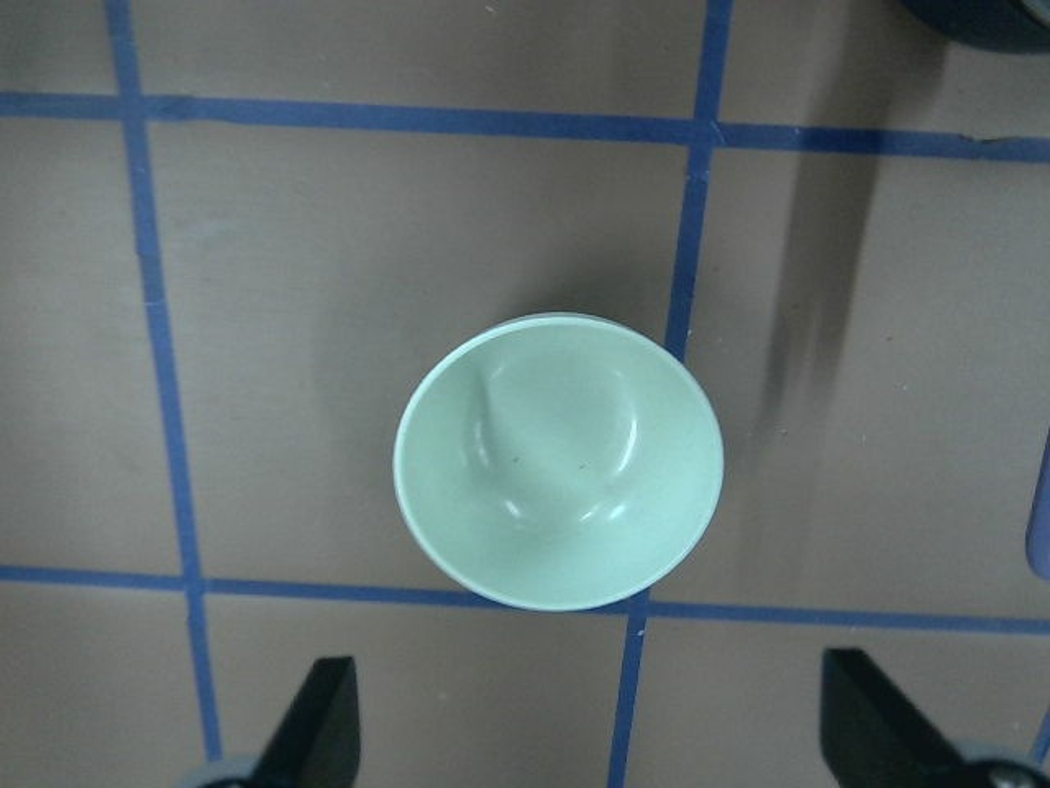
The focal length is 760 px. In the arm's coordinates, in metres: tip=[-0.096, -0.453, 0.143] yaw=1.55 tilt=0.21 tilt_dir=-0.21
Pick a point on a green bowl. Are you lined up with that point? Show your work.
Green bowl: pixel (560, 442)
Going straight down, the gripper lands at: (573, 415)
Error right in the picture: about -0.006 m
Error up in the picture: about -0.013 m
Picture right, in the arm's axes = (cos(yaw), sin(yaw)) = (cos(1.55), sin(1.55)) = (0.021, 1.000)
Picture up, in the arm's axes = (-sin(yaw), cos(yaw)) = (-1.000, 0.021)
Move = error right * picture right + error up * picture up = -0.006 * (0.021, 1.000) + (-0.013) * (-1.000, 0.021) = (0.013, -0.006) m
Goal = tip + move = (-0.096, -0.453) + (0.013, -0.006) = (-0.083, -0.459) m
Length of the move = sqrt(0.013^2 + (-0.006)^2) = 0.014 m
Lined up (within 0.02 m)? 0.014 < 0.02, so yes
